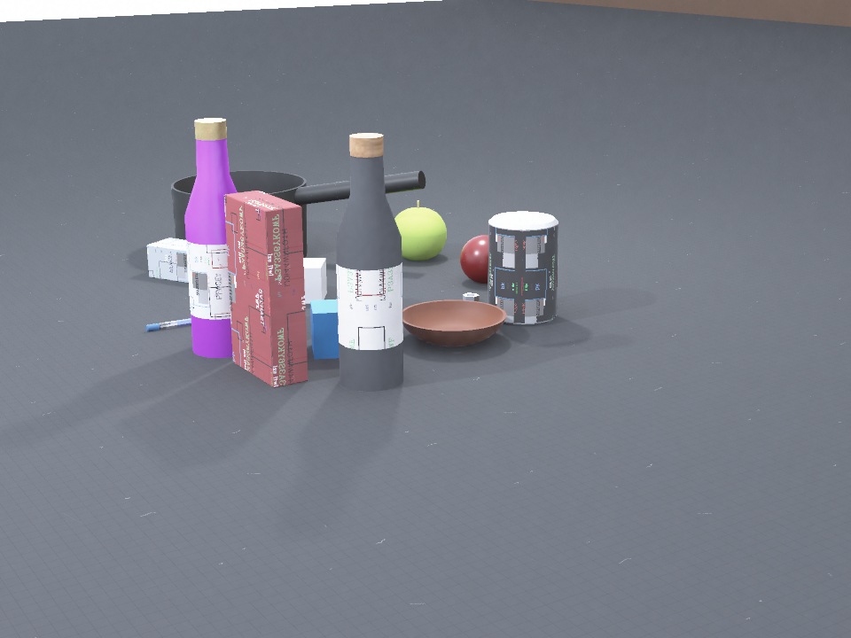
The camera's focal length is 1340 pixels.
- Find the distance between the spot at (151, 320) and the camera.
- About 1.45 m from the camera.
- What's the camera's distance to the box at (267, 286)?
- 1.21 m or so.
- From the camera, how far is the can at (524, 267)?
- Approximately 1.39 m.
